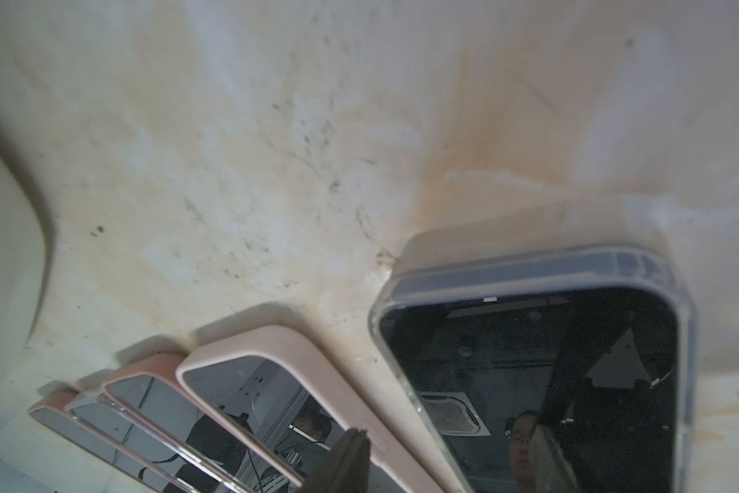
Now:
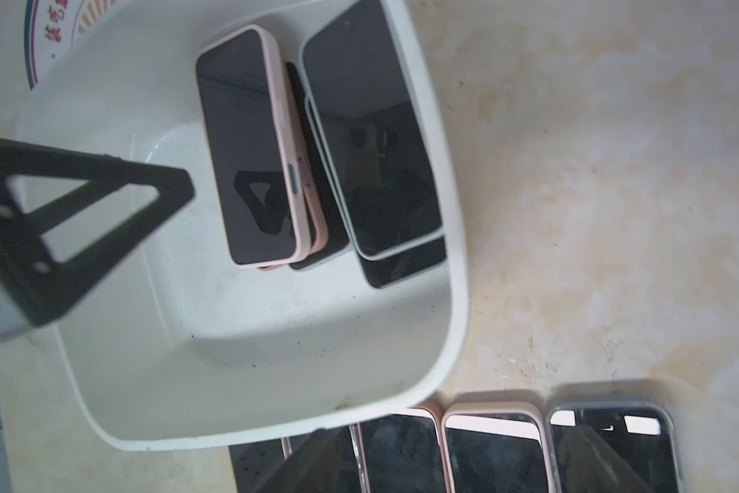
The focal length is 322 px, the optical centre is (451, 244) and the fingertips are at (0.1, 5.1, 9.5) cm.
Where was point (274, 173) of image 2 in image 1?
out of view
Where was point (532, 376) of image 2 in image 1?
[245, 272]
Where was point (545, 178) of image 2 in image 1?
out of view
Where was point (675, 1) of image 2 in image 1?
out of view
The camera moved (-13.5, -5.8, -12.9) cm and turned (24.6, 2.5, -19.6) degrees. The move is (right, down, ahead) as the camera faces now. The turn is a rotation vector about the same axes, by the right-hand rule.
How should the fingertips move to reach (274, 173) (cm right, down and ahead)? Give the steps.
Match in image 1: out of view, so can't triangulate
Depth by eye ≈ 23.0 cm
Right of the camera ≈ -12.7 cm
Down from the camera ≈ -4.8 cm
Offset = (right, down, depth) - fingertips = (-12.7, -4.8, 23.0) - (0.1, 5.1, 9.5) = (-12.8, -9.9, 13.5) cm
Between the fingers? no
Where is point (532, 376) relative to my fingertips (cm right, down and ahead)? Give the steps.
Match in image 1: (245, 272)
Lens distortion: small
Corrected for the turn = (245, 272) rotated by (-24.6, -2.5, 19.6) degrees = (183, 338)
Parallax in x = 183 - 532 = -349 px
Pixels from centre = 183 - 451 = -268 px
Depth = (focal length · move right - pixels from centre · move ahead) / parallax = (322 · (-13.5) - (-268) · (-12.9)) / (-349) = (-4347 - 3457.2) / (-349) = -7804.2 / (-349) = 22.4 cm
Right of the camera ≈ 5.6 cm
Down from the camera ≈ 8.5 cm
Offset = (right, down, depth) - fingertips = (5.6, 8.5, 22.4) - (0.1, 5.1, 9.5) = (5.5, 3.4, 12.9) cm
Between the fingers? no
